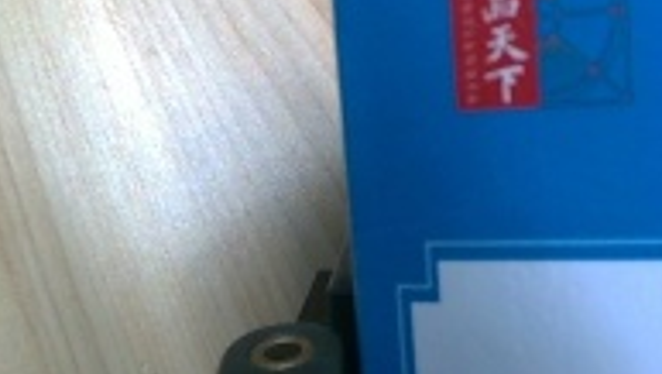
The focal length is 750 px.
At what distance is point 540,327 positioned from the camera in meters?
0.061

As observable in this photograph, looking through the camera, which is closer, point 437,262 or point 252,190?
point 437,262

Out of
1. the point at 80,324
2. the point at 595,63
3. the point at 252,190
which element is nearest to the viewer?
the point at 595,63

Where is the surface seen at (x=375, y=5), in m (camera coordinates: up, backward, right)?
(0.015, -0.061, 0.004)

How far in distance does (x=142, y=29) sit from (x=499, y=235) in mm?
159

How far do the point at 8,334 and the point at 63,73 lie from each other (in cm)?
6.1

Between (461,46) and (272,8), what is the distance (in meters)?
0.174

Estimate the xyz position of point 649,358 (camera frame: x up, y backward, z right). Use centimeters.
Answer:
(-1.4, -5.8, 2.6)

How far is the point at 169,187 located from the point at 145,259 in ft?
0.062

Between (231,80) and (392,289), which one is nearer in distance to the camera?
(392,289)

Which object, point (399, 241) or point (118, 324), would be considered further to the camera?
point (118, 324)

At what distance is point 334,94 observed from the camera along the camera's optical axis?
223 millimetres

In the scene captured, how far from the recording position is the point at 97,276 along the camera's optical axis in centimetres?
16.9

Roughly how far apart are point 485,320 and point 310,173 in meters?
0.146

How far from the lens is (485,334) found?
6.3 centimetres

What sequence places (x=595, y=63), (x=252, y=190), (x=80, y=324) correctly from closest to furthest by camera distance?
1. (x=595, y=63)
2. (x=80, y=324)
3. (x=252, y=190)

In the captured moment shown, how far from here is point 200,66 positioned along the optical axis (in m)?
0.204

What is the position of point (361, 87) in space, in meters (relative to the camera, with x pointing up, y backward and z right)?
(0.008, -0.063, 0.003)

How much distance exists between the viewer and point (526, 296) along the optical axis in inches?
2.41

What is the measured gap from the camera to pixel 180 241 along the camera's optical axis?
0.180 m

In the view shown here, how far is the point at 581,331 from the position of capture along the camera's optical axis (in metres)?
0.060

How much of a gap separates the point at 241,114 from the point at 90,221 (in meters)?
0.049

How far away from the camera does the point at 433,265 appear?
0.210 ft
